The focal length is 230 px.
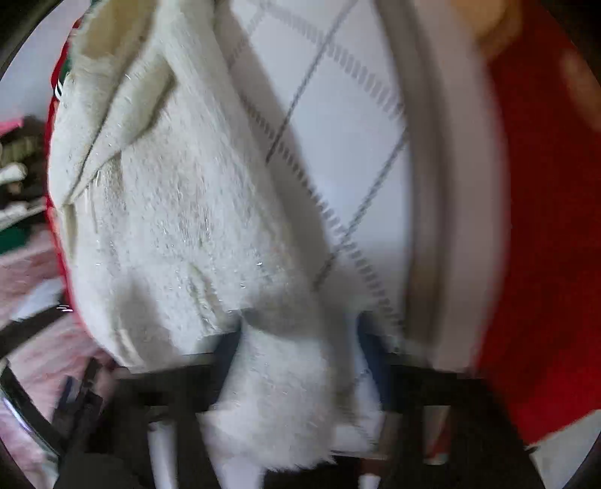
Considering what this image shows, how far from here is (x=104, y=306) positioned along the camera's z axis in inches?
6.24

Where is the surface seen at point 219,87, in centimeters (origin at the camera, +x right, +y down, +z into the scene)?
(-4.0, -8.4, 9.0)

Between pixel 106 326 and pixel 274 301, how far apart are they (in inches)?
7.58

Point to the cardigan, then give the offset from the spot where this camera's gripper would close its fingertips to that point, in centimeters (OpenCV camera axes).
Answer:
(180, 210), offset (-6.5, -6.0, -1.7)

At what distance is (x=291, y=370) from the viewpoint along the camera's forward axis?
118mm

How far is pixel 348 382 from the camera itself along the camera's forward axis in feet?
0.370

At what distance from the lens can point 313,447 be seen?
12.0cm

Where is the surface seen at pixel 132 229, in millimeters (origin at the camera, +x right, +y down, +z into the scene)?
(-116, -17, 131)

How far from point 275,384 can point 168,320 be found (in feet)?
0.279

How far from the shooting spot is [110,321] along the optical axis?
15.8 centimetres

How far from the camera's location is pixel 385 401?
0.063 meters

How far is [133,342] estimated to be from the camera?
0.501ft

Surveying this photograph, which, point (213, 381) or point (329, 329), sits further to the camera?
point (329, 329)

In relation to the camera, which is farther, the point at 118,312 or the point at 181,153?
the point at 118,312

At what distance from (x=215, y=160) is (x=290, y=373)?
0.117 meters

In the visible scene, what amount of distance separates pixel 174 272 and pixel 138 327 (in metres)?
0.080

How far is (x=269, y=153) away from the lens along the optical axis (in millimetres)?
98
